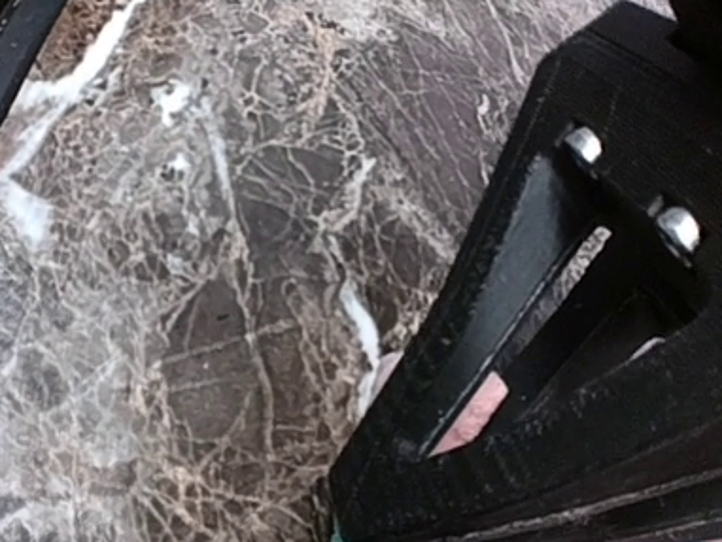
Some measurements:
**How far off is pixel (549, 246) from whoever took this picture?**
0.090 m

**how about pixel (138, 340), is it farther than 0.2 m from the camera**
no

**Using depth, how far is pixel (360, 520) from pixel (571, 501)?**
0.034 m

**What is the distance between the camera and pixel (545, 474)?**
0.070 m

**How far does pixel (360, 520) lie from the point of view of this shot?**
0.090 m

**is pixel (571, 501) more distant from the lens than pixel (339, 342)**
no

**Is pixel (21, 340) less than 0.06 m out from the lens?**
no

